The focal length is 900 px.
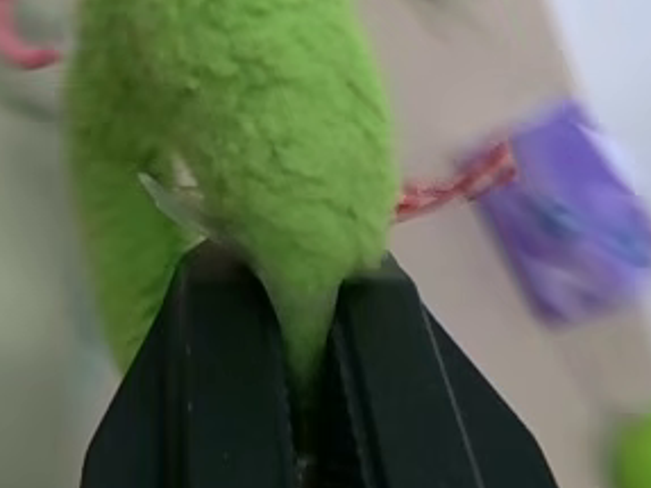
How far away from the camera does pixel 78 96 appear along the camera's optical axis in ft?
0.324

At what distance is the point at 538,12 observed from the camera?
70.6 centimetres

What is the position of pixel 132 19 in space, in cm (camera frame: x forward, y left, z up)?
(8.3, 1.8, 2.2)

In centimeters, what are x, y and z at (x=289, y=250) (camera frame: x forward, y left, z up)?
(7.6, 0.3, -0.1)

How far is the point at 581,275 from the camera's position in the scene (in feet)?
1.698

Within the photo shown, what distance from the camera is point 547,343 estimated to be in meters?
0.502

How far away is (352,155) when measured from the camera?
78 mm

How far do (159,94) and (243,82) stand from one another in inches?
0.44

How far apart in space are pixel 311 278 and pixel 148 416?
1.8 centimetres

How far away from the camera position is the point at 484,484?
0.224 ft

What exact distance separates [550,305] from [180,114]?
462 millimetres

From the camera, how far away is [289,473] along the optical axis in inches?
2.56

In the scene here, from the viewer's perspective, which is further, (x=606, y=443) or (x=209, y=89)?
(x=606, y=443)

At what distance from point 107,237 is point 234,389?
0.043 meters

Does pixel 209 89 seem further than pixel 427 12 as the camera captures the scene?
No

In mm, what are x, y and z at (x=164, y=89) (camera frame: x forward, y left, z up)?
(82, 15, 14)

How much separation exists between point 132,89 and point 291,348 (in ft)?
0.104

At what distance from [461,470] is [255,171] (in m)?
0.028

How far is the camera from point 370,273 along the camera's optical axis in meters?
0.079

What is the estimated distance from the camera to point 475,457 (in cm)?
7.0
